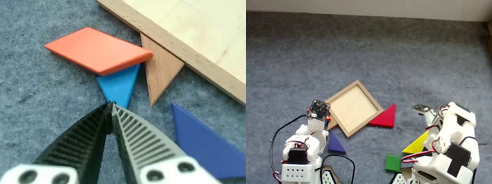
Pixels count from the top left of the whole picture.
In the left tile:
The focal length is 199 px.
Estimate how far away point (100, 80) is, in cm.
12.8
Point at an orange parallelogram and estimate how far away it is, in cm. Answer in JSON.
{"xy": [97, 49], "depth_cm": 12.2}
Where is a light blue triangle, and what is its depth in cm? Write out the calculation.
Location: (119, 85)
Edges: (100, 76), (133, 86)
Size in pixels = sqrt((133 - 100)^2 + (86 - 76)^2) = 34 px
Actual size: about 2.2 cm
Depth = focal length * actual size / size in pixels = 199 * 2.2 / 34 = 12.9 cm
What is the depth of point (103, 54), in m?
0.120
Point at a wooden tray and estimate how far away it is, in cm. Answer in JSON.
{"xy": [158, 32], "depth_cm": 12.2}
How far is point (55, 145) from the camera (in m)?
0.086
